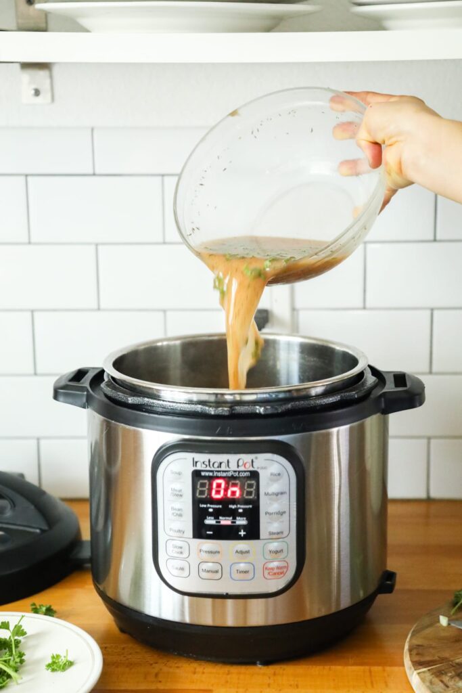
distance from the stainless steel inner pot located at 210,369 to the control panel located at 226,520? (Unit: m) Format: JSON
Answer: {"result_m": 0.28}
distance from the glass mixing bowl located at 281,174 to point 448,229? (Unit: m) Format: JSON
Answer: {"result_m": 0.28}
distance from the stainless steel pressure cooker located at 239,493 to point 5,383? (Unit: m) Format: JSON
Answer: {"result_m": 0.50}
